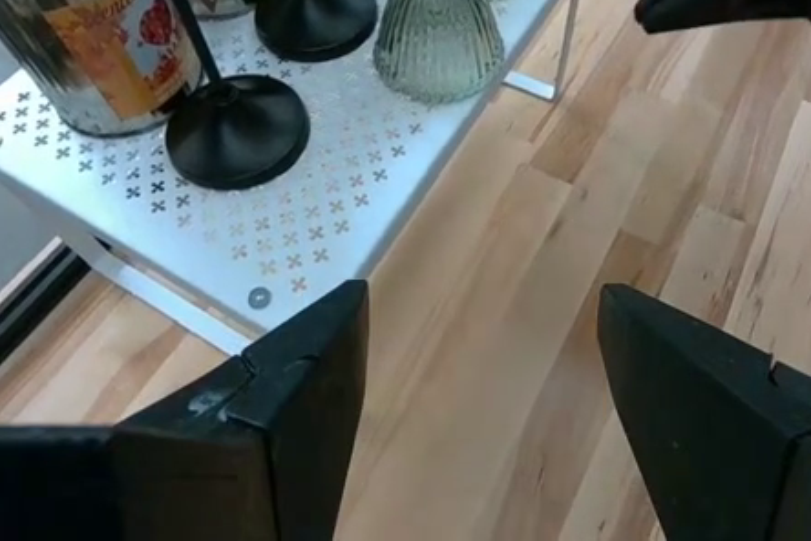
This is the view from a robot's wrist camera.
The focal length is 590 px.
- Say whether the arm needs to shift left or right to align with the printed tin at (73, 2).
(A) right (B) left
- (B)
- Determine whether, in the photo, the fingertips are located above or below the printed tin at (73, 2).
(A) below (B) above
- (A)
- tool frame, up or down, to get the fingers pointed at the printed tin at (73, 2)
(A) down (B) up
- (B)
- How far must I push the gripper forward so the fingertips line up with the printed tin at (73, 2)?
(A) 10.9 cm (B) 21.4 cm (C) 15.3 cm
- (C)
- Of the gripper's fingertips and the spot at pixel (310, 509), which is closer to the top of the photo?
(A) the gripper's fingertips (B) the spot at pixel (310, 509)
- (A)
